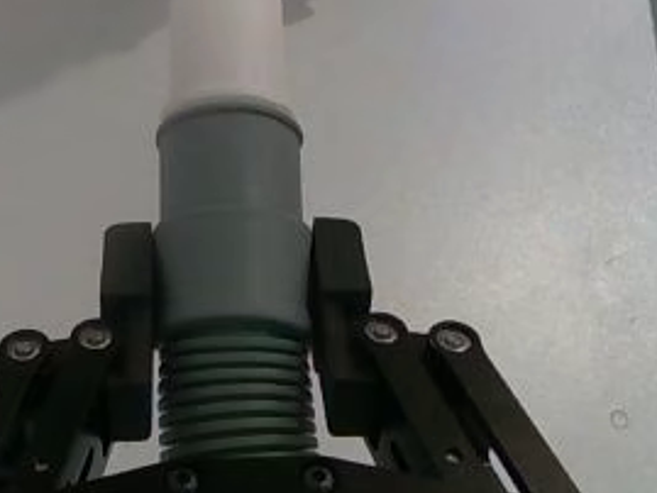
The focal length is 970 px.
how about the spot at pixel column 47, row 30, is it farther than 70 cm from the camera
Format: JSON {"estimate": false}
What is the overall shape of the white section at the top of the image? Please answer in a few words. Cylindrical, like a tube
Work out how far the spot at pixel column 177, row 259 is from the camera's viewpoint. In centimetres, please. Format: JSON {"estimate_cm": 16.4}
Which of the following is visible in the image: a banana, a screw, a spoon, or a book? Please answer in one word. Screw
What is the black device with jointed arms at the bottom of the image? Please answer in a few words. A robotic gripper
Find the depth of the spot seen at column 223, row 198. In centimetres, please. Format: JSON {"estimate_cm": 16.7}
